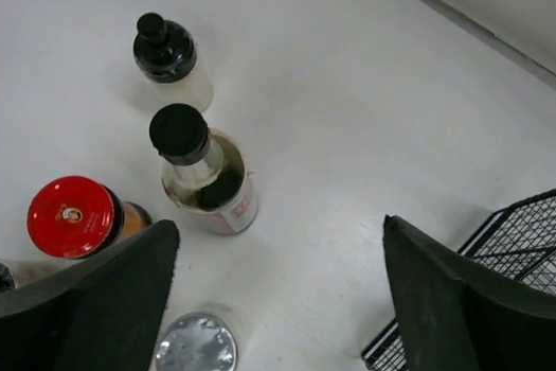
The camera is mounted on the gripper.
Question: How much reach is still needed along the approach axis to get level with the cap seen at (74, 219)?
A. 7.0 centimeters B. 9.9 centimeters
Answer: B

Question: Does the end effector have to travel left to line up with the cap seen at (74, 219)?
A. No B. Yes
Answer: B

